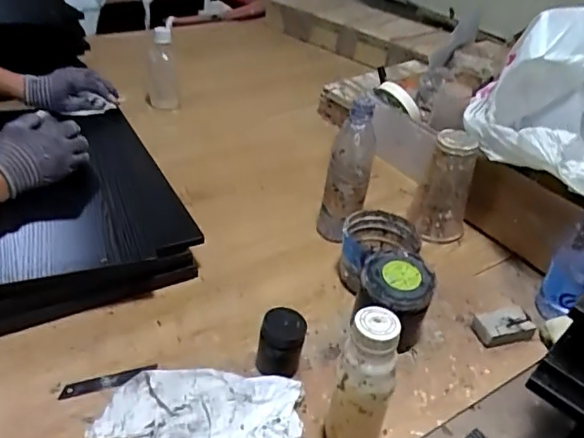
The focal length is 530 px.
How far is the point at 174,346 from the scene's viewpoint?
0.63 metres

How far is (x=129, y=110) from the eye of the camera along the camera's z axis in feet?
3.32

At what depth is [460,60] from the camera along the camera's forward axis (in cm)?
91.5

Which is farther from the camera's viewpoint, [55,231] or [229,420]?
[55,231]

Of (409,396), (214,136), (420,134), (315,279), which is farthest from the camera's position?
(214,136)

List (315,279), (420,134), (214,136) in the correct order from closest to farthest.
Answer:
(315,279) < (420,134) < (214,136)

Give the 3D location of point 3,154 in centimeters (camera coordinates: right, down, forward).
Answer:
(-37.3, -8.3, 69.0)

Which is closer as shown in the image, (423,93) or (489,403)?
(489,403)

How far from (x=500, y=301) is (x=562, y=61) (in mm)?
314

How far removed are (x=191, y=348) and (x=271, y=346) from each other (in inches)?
4.59

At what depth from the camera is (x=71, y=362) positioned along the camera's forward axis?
0.59 m

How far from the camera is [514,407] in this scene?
0.59 meters

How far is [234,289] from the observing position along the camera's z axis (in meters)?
0.69

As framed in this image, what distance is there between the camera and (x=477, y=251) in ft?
2.64

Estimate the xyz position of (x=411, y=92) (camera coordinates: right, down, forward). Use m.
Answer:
(0.221, -0.235, 0.991)

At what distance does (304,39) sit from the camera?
1401 millimetres

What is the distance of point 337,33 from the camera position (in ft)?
4.03

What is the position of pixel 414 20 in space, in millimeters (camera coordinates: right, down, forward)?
(322, -520, 1398)

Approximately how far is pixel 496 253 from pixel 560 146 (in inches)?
8.57

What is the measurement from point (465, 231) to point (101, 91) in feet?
2.09

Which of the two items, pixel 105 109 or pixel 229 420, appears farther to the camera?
pixel 105 109

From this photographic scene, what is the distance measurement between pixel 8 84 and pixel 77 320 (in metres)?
0.46

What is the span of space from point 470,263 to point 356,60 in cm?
73.3
